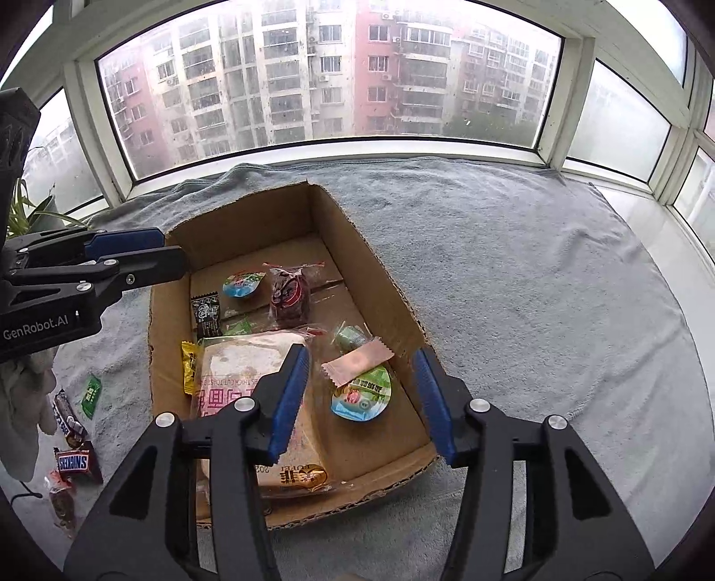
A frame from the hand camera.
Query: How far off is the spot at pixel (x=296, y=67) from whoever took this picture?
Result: The range from the camera to the spot at pixel (x=296, y=67) is 315 mm.
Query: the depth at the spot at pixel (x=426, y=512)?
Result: Relative to the camera, the spot at pixel (x=426, y=512) sits at a depth of 134 mm.
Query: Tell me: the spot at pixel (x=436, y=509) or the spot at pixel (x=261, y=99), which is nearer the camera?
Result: Comparing how far the spot at pixel (x=436, y=509) and the spot at pixel (x=261, y=99) are from the camera, the nearer is the spot at pixel (x=436, y=509).
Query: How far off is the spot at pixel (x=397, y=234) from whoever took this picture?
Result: In camera coordinates, the spot at pixel (x=397, y=234) has a depth of 305 mm.
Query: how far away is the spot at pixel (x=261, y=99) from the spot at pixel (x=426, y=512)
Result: The 3D distance between the spot at pixel (x=426, y=512) and the spot at pixel (x=261, y=99) comes to 531 mm.
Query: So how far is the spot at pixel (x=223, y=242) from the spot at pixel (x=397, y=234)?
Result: Between the spot at pixel (x=223, y=242) and the spot at pixel (x=397, y=234), the distance is 189 mm.
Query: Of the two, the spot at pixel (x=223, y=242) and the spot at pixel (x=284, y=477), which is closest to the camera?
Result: Out of the spot at pixel (x=223, y=242) and the spot at pixel (x=284, y=477), closest to the camera is the spot at pixel (x=284, y=477).
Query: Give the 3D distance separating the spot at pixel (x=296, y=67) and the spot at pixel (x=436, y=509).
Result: The vector from the spot at pixel (x=296, y=67) to the spot at pixel (x=436, y=509) has a length of 534 mm.
